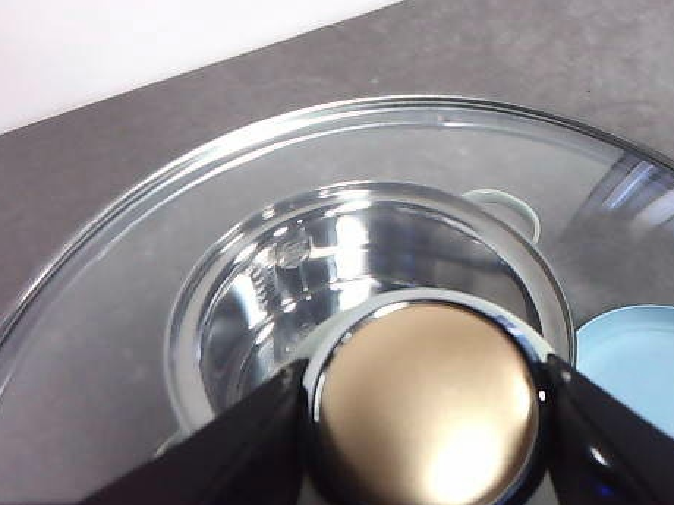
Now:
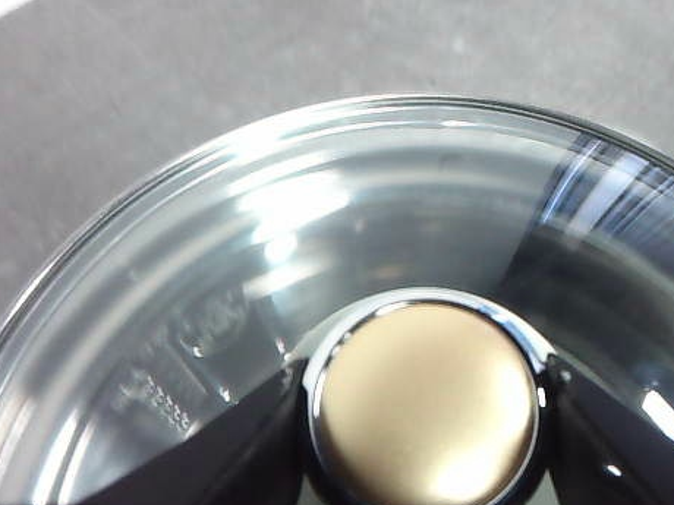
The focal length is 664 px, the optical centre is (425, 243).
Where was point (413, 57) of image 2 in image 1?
[434, 147]
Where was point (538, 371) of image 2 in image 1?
moved
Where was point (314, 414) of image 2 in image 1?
moved
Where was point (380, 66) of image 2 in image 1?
[412, 148]
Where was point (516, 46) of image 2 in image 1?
[502, 151]
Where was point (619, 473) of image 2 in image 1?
on the gripper
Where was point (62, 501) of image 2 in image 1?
[234, 282]
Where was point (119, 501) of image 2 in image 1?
on the gripper
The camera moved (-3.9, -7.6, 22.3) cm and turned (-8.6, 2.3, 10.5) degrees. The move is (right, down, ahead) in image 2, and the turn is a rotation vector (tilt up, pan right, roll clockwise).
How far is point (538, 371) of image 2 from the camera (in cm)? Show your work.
Same point in image 1: it moved, so can't triangulate
Estimated depth ≈ 11.9 cm
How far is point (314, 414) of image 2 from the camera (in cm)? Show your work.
Same point in image 1: it moved, so can't triangulate
Estimated depth ≈ 11.0 cm
